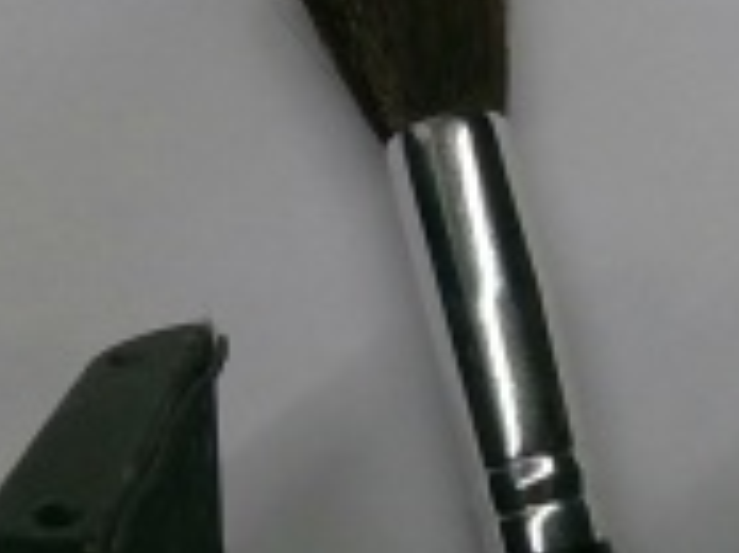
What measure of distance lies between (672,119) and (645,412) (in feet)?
0.111

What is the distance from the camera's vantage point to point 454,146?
12.2 cm

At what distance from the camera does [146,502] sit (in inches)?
2.94

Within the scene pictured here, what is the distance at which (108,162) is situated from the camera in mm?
134

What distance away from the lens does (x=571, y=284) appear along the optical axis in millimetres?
126

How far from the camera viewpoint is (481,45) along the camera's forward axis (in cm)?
12.4

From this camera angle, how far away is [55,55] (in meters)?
0.139

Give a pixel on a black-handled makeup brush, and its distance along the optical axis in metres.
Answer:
(486,321), 0.117 metres

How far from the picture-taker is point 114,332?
12.8 cm

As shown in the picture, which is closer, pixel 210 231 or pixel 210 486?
pixel 210 486

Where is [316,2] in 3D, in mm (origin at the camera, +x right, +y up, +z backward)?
(-6, 30, -128)

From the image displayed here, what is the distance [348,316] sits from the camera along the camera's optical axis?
0.417ft

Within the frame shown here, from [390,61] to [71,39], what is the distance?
0.136ft

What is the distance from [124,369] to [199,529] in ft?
0.045

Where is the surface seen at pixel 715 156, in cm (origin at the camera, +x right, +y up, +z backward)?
(3.9, 1.3, -13.0)

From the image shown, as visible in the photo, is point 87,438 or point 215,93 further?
point 215,93

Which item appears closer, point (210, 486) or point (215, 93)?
point (210, 486)

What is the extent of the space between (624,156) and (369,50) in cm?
3.1
